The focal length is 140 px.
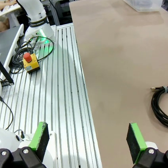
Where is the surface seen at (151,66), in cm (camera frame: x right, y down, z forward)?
(23.0, -5.8, 45.0)

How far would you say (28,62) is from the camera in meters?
0.701

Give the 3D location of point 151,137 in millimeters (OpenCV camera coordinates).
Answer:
(167, 132, 310)

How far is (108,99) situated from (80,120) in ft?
0.586

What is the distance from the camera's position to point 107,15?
0.727m

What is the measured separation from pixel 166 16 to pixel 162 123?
65.6 cm

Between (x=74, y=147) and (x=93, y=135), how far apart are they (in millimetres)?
84

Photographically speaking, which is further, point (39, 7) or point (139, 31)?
point (39, 7)

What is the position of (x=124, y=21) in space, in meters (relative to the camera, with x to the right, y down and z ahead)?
(0.206, -0.314, 0.657)

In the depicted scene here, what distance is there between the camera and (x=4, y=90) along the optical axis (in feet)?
2.294

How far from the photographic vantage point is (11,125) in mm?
555

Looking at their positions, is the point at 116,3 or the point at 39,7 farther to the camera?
the point at 116,3

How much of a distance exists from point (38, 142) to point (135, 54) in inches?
19.05

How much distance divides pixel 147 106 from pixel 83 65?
25.8 cm

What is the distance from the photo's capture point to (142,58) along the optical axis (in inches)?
18.89

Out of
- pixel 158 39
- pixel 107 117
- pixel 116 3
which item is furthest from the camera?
pixel 116 3

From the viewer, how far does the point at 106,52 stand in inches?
20.69

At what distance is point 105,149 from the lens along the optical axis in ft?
1.032

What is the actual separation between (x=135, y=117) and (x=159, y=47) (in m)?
0.329

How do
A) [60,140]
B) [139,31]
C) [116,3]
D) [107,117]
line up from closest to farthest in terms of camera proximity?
[107,117] → [60,140] → [139,31] → [116,3]

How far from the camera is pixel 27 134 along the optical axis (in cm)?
51.3

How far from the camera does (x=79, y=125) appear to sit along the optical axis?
51.8cm
